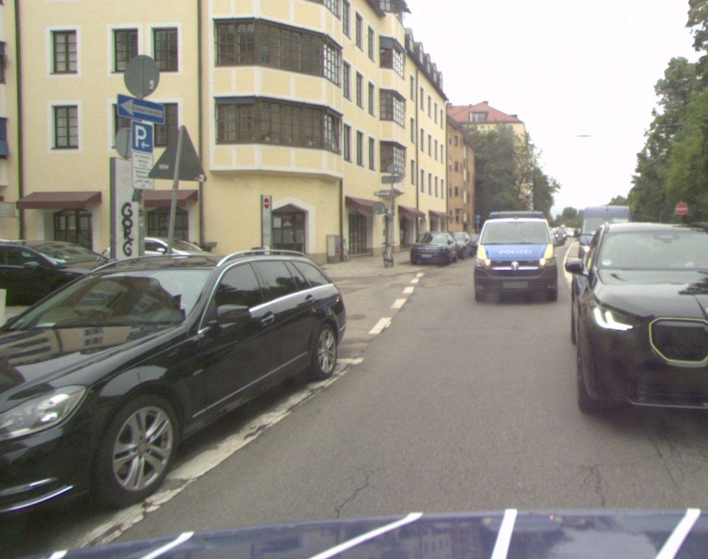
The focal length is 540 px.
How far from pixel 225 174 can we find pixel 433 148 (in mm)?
26792

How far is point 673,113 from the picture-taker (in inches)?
2029

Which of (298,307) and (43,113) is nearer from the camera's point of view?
(298,307)

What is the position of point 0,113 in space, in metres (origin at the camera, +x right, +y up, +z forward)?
(-14.11, 7.14, 27.69)

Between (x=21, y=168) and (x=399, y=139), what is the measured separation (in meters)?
17.9

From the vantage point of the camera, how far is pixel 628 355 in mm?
3681

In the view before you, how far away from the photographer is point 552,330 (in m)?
8.72

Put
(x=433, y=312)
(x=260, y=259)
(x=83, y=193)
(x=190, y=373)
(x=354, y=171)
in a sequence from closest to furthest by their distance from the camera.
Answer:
(x=190, y=373) < (x=433, y=312) < (x=260, y=259) < (x=83, y=193) < (x=354, y=171)

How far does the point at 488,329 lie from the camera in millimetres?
9320

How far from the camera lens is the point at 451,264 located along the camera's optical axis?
87.8 ft

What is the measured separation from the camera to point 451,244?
2730 cm

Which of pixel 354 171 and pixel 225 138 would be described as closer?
pixel 225 138

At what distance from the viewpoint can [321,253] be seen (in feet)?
83.4

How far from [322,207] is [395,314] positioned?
1430 cm

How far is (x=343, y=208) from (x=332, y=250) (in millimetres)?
2605

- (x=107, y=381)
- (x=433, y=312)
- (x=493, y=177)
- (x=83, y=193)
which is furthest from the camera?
(x=493, y=177)

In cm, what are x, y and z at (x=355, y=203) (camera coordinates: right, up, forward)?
(34, 383, 2800)

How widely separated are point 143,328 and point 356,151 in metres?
24.6

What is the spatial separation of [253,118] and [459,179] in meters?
37.6

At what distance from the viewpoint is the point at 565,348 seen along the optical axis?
24.3 feet

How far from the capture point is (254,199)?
24.3 meters

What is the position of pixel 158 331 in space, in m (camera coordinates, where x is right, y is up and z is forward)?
(-1.70, -0.46, 5.87)

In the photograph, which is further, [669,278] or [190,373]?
[669,278]
